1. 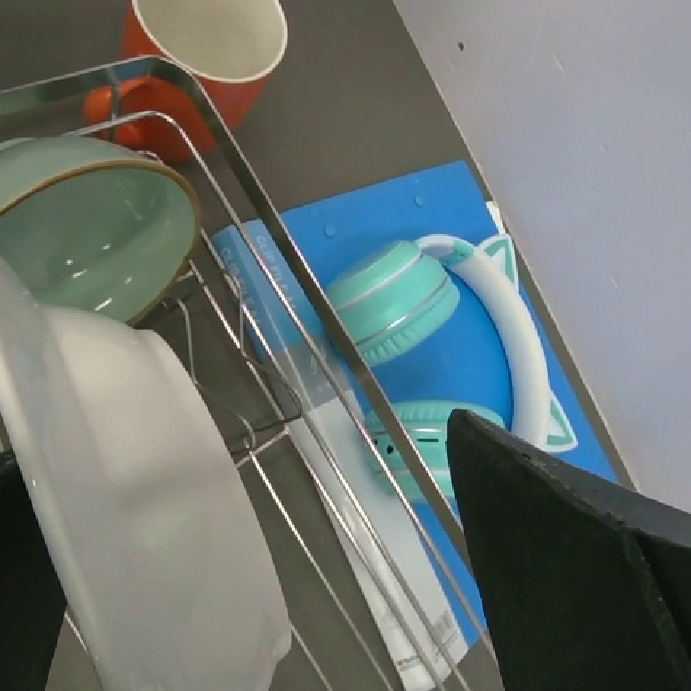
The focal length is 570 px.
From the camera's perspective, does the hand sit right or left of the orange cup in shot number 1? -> right
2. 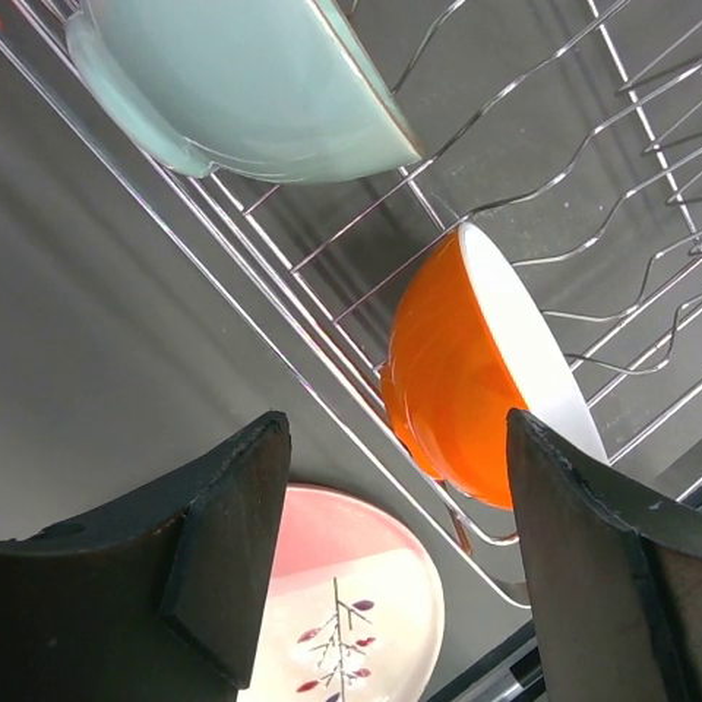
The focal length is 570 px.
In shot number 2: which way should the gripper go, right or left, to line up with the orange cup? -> right
